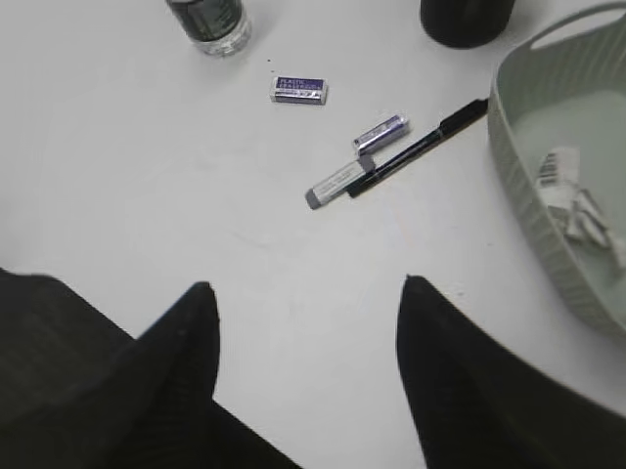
- Is the basket at (548, 235) set back farther from the camera than the point at (250, 327)? (Y/N)
= N.
- Is the point at (95, 149) set back farther from the camera than the waste paper at (578, 200)? (Y/N)
= Y.
- Depth to the point at (398, 297), please. (in inches)
= 14
- How far off is the pen at (420, 147) from whoever took this picture, in inches?
= 15
- Q: distance between the pen at (420, 147) and the basket at (548, 235), in inches?
= 5
- Find the depth of the point at (582, 46). (in inches)
= 13
